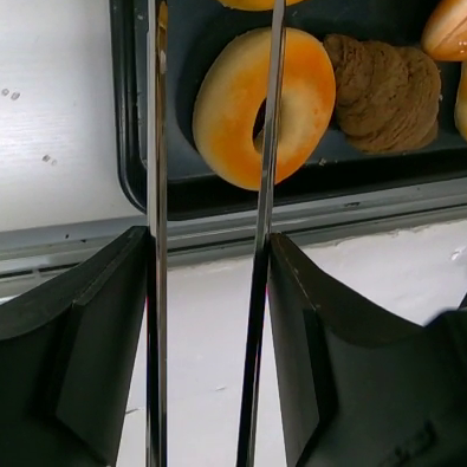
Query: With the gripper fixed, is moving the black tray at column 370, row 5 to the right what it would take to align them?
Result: no
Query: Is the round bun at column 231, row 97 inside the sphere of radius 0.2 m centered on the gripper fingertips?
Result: yes
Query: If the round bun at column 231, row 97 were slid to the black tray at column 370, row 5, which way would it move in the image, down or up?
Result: up
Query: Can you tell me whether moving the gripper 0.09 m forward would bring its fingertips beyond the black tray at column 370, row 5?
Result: no
